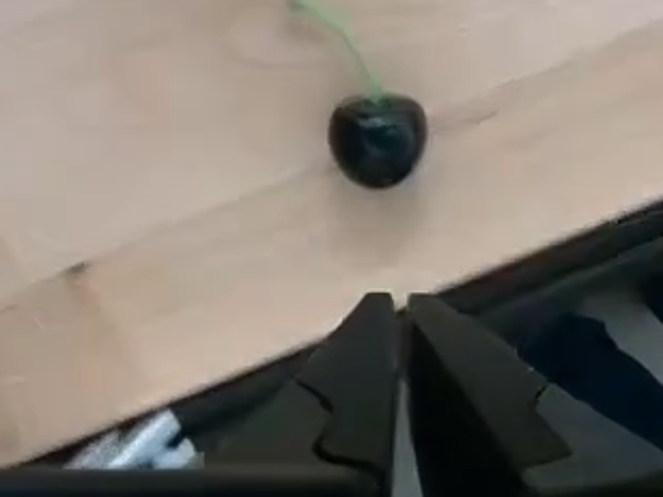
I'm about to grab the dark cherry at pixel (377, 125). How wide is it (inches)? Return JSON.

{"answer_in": 1.0}

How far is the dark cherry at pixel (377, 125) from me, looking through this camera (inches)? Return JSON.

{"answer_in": 7.1}

